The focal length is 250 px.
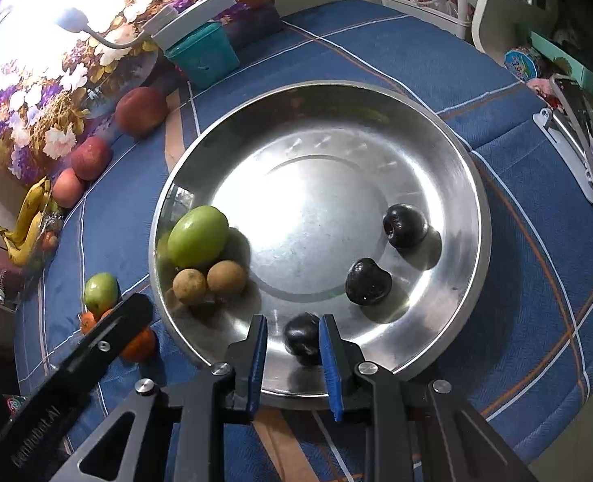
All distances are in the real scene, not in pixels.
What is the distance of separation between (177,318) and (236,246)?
0.069 metres

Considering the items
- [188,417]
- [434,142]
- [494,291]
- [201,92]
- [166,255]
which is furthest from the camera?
[201,92]

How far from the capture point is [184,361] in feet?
0.535

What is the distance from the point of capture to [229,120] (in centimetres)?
19.4

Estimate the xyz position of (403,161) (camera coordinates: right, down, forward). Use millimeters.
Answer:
(79, -59, 166)

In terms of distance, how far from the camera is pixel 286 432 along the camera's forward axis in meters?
0.127

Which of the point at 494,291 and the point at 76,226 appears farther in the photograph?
the point at 76,226

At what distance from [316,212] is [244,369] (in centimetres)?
12.4

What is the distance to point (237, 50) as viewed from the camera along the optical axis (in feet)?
1.024

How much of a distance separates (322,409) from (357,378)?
4.6cm

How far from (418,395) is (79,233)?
43.2 cm

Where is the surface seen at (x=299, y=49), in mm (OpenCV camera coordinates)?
(6, -258, 263)

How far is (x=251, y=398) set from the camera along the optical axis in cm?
6.3

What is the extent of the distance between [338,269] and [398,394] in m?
0.101

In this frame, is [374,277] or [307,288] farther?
[307,288]

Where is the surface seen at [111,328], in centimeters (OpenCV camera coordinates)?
(-9.4, 4.3, 9.5)

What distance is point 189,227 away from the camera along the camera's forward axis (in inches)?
6.26

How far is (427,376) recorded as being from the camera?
117 millimetres

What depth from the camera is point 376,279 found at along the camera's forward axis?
0.130 m

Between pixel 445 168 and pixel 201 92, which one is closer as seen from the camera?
pixel 445 168

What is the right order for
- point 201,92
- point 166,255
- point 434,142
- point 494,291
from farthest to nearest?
point 201,92, point 166,255, point 434,142, point 494,291

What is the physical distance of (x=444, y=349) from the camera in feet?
0.311

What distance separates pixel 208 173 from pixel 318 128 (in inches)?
3.98
